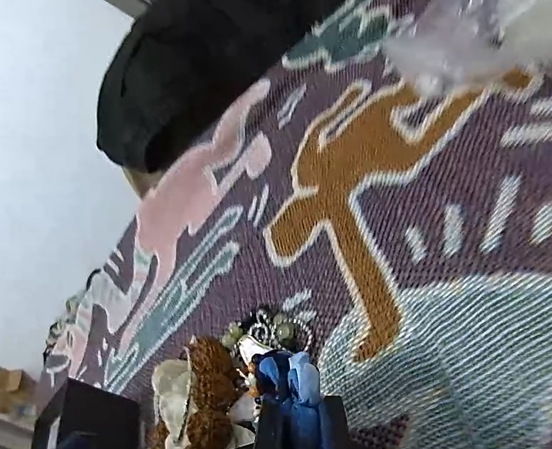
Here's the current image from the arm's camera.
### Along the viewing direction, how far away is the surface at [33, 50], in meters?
1.401

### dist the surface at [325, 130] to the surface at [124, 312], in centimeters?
29.0

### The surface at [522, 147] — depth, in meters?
0.157

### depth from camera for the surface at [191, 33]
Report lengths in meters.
0.582

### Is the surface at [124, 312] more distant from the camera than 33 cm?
yes

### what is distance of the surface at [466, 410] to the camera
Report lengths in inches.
4.7

